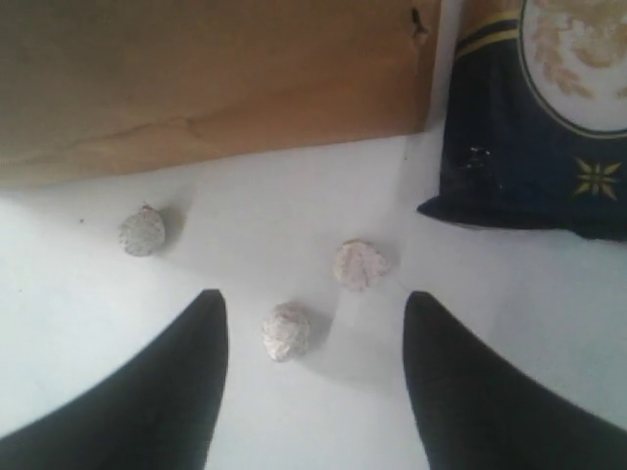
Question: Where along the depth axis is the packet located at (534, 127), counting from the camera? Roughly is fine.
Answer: Around 6 inches.

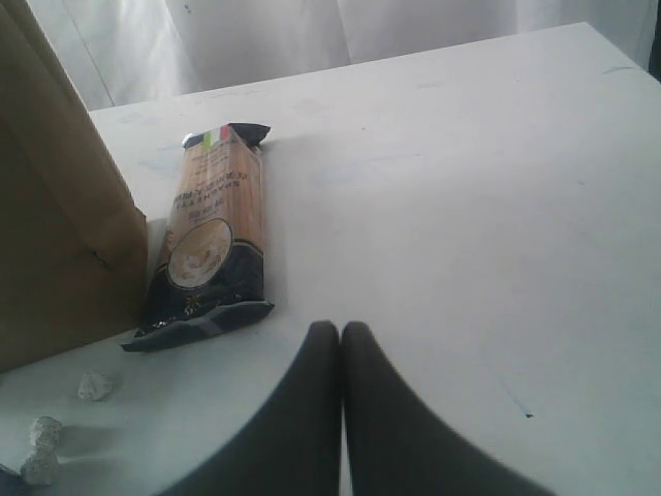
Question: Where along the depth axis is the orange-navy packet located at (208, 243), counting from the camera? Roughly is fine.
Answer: Around 15 inches.

